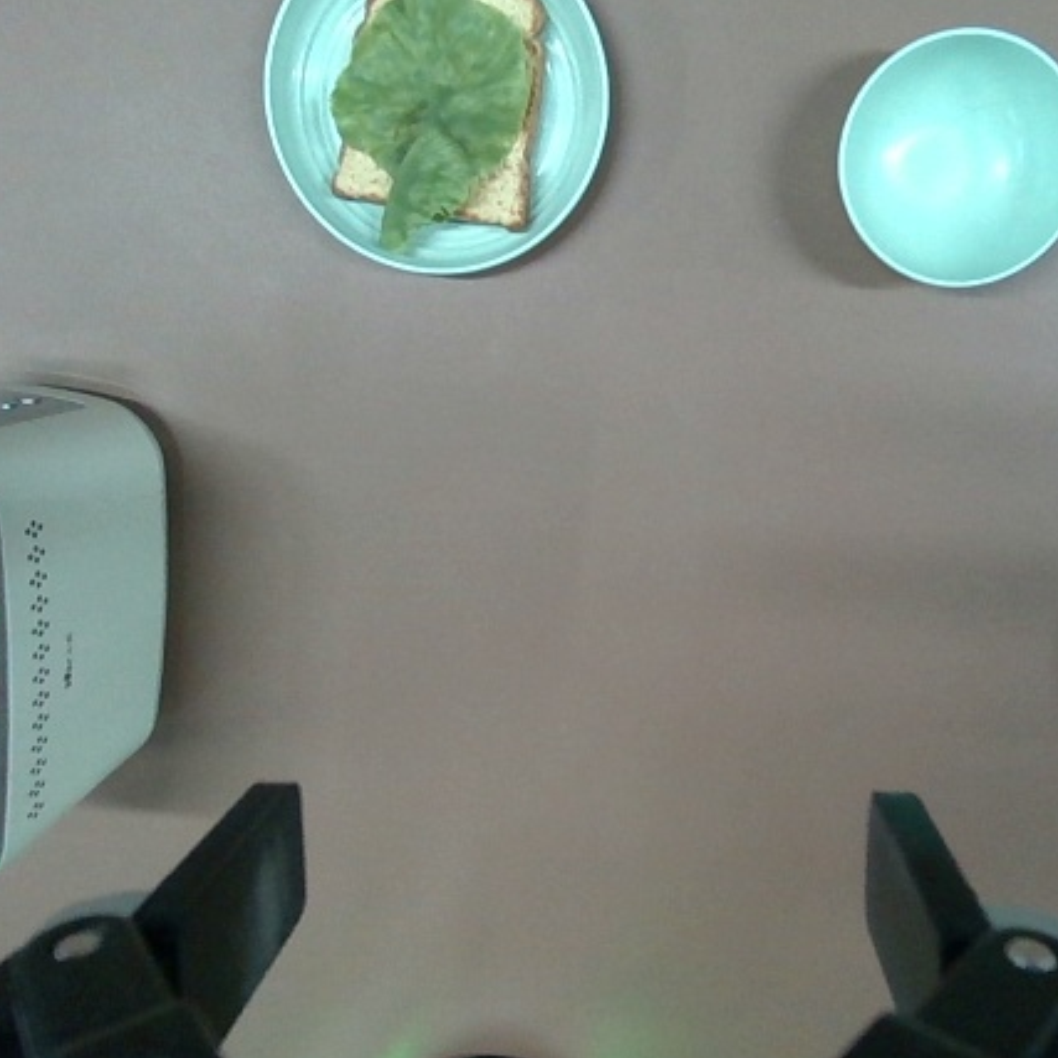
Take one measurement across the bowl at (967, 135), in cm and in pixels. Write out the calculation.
Real span ≈ 13.7 cm
Opposite edges: (963, 28), (963, 286)
Apparent span = 286 − 28 = 258 px
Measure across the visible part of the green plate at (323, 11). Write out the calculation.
Real span ≈ 19.9 cm
Opposite edges: (266, 91), (608, 91)
Apparent span = 608 − 266 = 342 px
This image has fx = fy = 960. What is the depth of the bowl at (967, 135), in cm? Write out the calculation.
Distance from the camera = focal length × real span ÷ apparent span = 960 × 13.7 ÷ 258 = 51.0 cm
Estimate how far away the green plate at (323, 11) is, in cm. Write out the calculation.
Distance from the camera = focal length × real span ÷ apparent span = 960 × 19.9 ÷ 342 = 55.9 cm
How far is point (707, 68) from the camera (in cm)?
56.4
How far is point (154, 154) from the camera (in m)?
0.583
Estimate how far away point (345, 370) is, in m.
0.607
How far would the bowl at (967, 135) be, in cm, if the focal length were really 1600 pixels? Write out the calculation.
Distance from the camera = focal length × real span ÷ apparent span = 1600 × 13.7 ÷ 258 = 85.0 cm
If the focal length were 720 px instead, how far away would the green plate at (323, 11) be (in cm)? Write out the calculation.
Distance from the camera = focal length × real span ÷ apparent span = 720 × 19.9 ÷ 342 = 41.9 cm
